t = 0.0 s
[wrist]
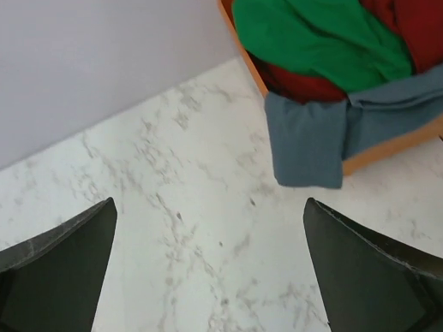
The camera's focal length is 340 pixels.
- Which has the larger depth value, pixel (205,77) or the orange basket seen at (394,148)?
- Pixel (205,77)
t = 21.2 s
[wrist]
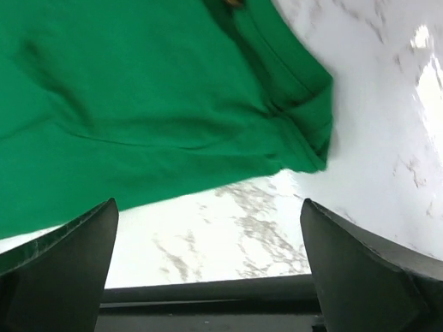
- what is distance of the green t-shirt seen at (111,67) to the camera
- 10.4 inches
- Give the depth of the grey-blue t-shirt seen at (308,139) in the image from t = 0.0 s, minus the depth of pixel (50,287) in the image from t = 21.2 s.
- 10.3 inches
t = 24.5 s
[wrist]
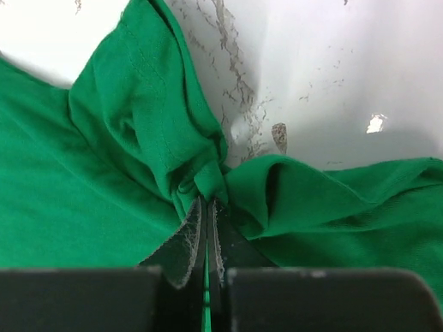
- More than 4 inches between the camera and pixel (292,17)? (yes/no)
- Yes
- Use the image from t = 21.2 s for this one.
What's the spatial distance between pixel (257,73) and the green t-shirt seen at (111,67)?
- 4.8 inches
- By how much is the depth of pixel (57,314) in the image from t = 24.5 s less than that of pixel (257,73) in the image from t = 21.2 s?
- 7.4 inches
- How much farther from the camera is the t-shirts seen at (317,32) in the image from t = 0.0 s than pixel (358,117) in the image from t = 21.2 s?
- 7.8 inches
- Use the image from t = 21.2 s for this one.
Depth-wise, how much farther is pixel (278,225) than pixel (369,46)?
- 2.8 inches
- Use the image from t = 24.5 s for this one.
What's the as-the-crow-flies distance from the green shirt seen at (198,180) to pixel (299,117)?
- 2.1 inches
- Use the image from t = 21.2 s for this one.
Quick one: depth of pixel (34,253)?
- 3.4 inches
